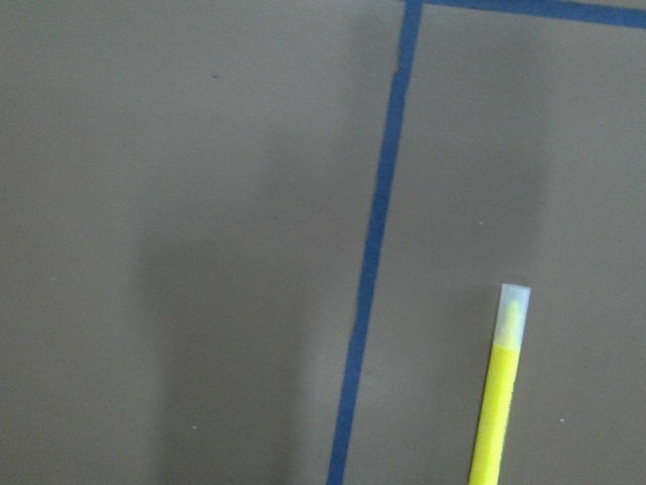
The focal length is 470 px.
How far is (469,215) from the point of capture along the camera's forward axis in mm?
275

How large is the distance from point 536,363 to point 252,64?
0.246 m

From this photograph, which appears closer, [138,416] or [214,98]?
[214,98]

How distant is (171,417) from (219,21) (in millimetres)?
246

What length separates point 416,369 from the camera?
285 mm

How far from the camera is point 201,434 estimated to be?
298 mm

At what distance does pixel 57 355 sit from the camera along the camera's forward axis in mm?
300

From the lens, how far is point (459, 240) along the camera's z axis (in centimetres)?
27.7

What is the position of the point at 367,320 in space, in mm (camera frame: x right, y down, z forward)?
(27, 49, 284)

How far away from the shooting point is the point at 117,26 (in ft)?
0.919

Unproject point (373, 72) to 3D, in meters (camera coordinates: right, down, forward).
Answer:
(0.029, -0.098, 0.272)

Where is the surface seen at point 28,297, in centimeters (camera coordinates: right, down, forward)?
(-18.9, 3.6, 29.8)

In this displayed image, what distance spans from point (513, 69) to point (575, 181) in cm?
7.4

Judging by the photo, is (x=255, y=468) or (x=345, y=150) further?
(x=255, y=468)

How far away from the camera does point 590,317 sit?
27.5cm

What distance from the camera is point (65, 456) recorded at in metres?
0.306

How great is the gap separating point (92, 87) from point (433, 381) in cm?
27.4

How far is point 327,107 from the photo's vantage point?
0.904 ft

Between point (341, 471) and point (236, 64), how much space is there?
0.847ft

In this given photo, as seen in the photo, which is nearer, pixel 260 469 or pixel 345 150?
pixel 345 150

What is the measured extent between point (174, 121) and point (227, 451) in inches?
8.22
